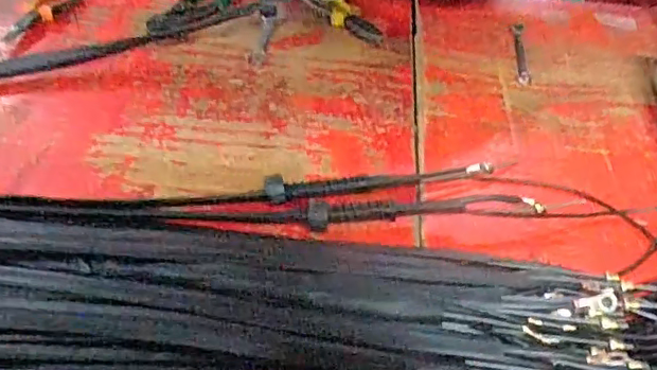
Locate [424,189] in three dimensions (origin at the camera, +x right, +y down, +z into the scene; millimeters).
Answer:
(106, 5, 652)

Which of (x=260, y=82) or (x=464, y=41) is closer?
(x=260, y=82)

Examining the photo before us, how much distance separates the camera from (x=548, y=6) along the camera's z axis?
100.0 centimetres

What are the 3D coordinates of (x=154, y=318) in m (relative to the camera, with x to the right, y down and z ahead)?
(-0.136, 0.104, 0.463)

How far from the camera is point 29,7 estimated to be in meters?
0.937

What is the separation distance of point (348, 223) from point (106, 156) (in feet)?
0.965

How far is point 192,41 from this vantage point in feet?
2.829

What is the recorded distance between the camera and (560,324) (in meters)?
0.467

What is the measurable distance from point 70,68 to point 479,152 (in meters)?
0.559

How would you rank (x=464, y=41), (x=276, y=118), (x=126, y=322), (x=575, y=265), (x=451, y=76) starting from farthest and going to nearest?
(x=464, y=41), (x=451, y=76), (x=276, y=118), (x=575, y=265), (x=126, y=322)

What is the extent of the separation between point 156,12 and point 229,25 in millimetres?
126

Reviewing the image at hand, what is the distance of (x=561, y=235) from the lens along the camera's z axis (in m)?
0.611

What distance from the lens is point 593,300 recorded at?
45.8cm

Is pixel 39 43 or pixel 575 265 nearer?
pixel 575 265

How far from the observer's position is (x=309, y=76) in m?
0.803

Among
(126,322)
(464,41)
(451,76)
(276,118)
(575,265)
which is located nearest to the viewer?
(126,322)

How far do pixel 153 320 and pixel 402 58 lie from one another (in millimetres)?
531

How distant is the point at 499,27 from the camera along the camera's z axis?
0.935 metres

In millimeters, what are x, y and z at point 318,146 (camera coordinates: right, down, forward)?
(-12, -45, 695)

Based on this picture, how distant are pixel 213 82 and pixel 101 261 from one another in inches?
13.61

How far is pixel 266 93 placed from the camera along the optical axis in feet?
2.551

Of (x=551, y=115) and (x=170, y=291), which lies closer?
(x=170, y=291)

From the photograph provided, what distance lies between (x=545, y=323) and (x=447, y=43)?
1.742ft
